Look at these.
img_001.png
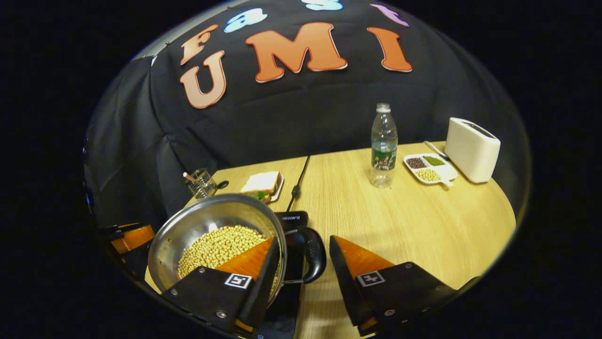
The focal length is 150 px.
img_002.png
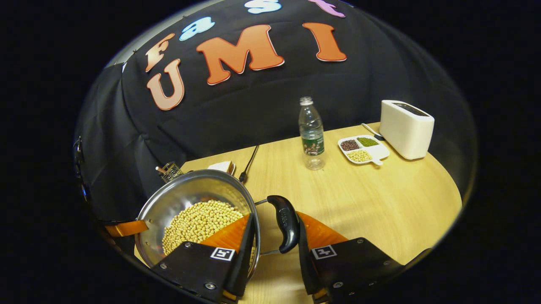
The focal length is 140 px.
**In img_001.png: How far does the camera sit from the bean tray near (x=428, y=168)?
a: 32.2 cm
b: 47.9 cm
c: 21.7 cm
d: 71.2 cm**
a

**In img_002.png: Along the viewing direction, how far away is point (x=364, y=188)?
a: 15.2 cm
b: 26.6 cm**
b

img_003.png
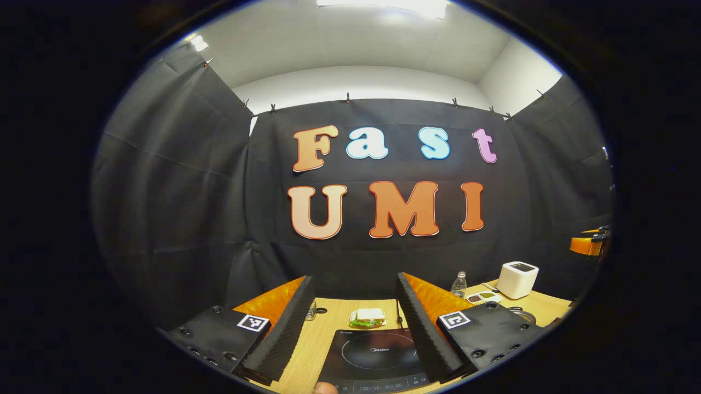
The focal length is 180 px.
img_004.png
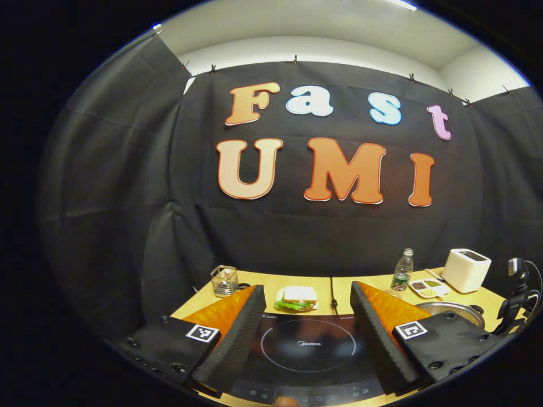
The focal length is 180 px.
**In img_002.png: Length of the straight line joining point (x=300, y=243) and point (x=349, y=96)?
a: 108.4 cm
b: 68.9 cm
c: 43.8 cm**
b

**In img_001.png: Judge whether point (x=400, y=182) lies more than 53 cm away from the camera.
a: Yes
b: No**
b

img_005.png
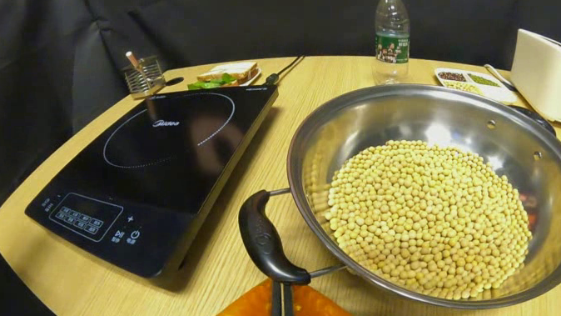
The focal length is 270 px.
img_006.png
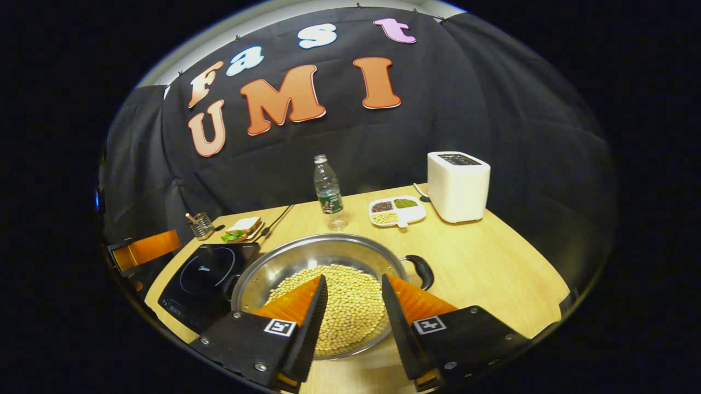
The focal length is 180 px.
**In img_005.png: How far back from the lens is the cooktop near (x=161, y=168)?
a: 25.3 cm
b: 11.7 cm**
a

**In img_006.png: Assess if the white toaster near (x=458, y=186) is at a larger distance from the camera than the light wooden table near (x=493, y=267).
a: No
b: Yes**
b

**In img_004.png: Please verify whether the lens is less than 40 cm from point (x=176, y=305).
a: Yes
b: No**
b

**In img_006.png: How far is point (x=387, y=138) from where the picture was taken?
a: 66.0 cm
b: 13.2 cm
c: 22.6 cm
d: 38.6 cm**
a

